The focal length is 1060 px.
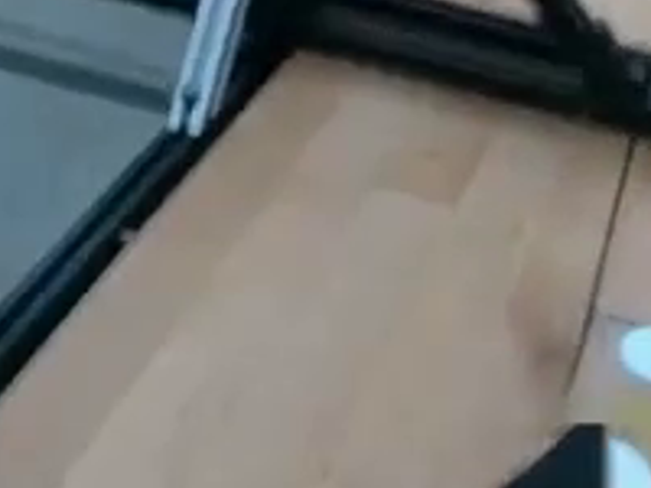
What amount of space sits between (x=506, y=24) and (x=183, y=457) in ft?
1.210

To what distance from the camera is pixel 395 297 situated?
21.28 inches

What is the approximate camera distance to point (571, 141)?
642 mm

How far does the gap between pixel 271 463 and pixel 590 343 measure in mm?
146

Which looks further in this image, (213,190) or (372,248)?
(213,190)

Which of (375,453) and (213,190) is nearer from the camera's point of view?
(375,453)

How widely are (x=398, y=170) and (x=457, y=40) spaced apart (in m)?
0.127

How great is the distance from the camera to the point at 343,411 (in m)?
0.486

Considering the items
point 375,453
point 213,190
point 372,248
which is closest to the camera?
point 375,453

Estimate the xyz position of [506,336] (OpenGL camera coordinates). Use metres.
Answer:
(0.089, -0.045, -0.519)

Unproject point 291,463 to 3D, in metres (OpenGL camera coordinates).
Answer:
(-0.013, -0.094, -0.466)

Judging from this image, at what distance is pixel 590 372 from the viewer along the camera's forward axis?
0.445m

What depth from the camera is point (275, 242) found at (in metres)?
0.574

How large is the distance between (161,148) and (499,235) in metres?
0.193

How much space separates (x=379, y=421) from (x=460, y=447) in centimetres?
3.9

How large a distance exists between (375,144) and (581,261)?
14.7 centimetres

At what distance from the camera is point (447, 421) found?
1.578 ft

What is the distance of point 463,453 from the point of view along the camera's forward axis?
46.6cm

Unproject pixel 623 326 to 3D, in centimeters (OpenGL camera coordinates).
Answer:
(13.3, -3.7, -46.3)

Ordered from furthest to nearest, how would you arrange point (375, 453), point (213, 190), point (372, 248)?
point (213, 190) > point (372, 248) > point (375, 453)

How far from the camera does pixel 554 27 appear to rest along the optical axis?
62.3cm

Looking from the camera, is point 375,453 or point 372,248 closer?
point 375,453

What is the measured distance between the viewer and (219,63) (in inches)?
25.33
